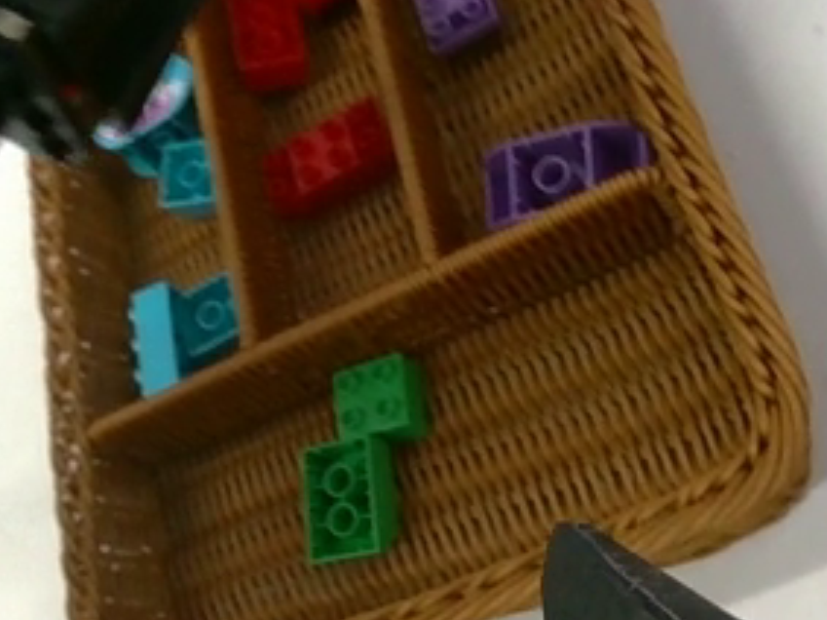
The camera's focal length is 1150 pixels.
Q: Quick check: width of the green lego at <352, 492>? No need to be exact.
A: About 4 cm
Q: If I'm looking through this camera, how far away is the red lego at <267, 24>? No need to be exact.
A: About 56 cm
